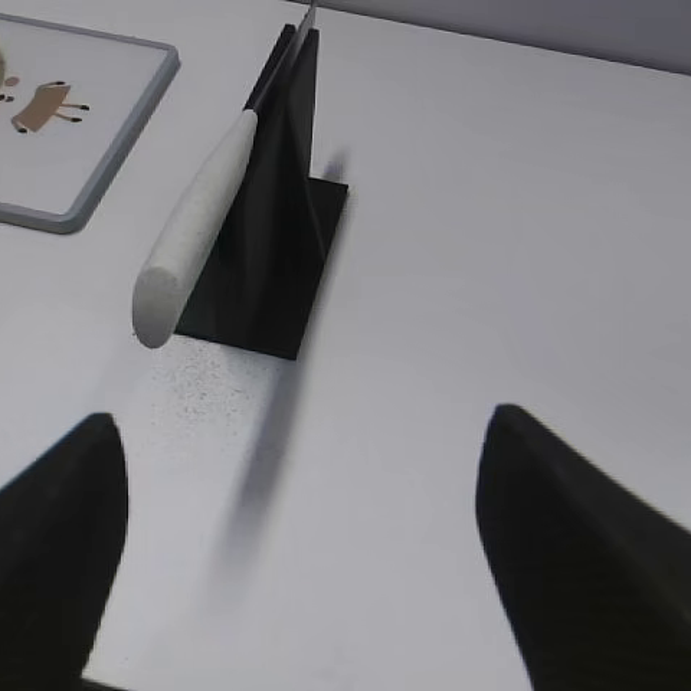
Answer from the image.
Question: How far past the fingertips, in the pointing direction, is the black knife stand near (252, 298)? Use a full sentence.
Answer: The fingertips would draw level with the black knife stand near (252, 298) after a forward move of 0.270m.

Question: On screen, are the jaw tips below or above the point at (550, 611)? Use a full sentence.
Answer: The jaw tips appear above the point at (550, 611) in the image.

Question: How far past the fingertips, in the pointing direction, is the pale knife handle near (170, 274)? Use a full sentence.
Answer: The fingertips would draw level with the pale knife handle near (170, 274) after a forward move of 0.139m.

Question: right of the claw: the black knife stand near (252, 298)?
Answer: No.

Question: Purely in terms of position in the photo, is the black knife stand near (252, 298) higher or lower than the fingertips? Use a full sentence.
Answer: The black knife stand near (252, 298) is higher in the photo.

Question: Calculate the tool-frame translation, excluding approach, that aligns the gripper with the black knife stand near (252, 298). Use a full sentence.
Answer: To line the gripper up with the black knife stand near (252, 298) in its own frame, it should move 0.027m to the left and 0.081m down.

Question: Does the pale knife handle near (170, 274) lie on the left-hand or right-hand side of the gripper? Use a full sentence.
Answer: In the photo, the pale knife handle near (170, 274) is found to the left of the gripper.

